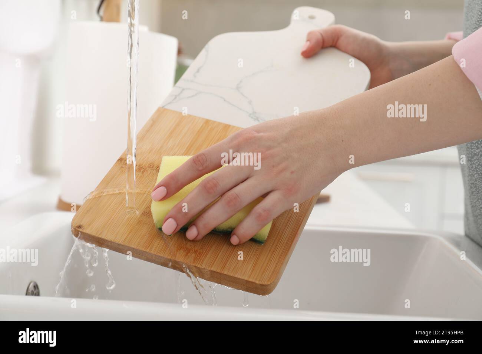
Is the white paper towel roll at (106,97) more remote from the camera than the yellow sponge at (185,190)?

Yes.

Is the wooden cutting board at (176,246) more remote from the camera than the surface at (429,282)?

No.

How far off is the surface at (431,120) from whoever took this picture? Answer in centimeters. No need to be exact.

55 cm.

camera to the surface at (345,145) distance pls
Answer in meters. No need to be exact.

0.57 m.

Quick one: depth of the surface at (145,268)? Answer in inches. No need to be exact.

28 in.

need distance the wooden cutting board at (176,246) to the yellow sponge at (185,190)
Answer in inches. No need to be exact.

2 in.

